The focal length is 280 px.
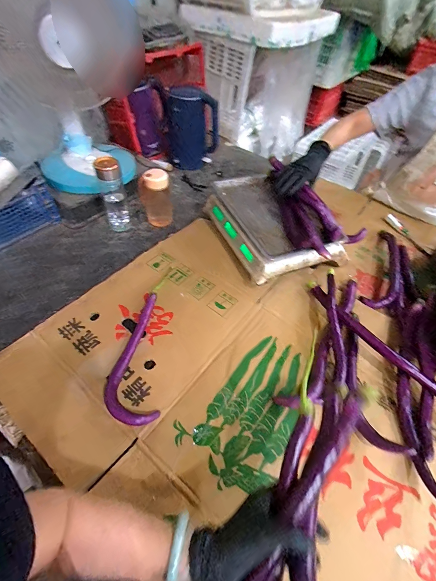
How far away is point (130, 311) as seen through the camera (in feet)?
2.101

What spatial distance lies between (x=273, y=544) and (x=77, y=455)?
34.0 centimetres

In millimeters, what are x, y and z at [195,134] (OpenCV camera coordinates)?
(-83, -564, 1008)

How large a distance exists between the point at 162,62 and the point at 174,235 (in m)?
0.576

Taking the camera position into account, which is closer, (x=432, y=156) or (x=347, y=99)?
(x=432, y=156)

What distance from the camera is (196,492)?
1.434 ft

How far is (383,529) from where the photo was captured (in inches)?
16.54

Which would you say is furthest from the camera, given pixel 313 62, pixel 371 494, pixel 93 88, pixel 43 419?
pixel 313 62

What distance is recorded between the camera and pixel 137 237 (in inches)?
33.22

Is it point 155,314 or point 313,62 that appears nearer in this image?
point 155,314

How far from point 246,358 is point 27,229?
0.696 metres

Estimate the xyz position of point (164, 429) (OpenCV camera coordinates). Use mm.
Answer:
(-95, 247, 496)

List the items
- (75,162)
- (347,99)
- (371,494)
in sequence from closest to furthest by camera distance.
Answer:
(371,494) < (75,162) < (347,99)

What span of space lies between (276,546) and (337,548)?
19.1 centimetres

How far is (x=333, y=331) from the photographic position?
0.582m

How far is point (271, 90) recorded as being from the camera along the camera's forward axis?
1.120 metres

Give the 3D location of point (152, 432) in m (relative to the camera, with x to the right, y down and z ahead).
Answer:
(-0.115, 0.251, 0.493)

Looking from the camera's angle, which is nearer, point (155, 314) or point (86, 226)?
point (155, 314)

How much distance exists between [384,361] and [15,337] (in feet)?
2.594

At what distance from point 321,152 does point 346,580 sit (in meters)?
0.873

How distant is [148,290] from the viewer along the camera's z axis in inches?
26.23

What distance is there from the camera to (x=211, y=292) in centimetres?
68.4

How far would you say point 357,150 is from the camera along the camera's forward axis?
178.2 cm
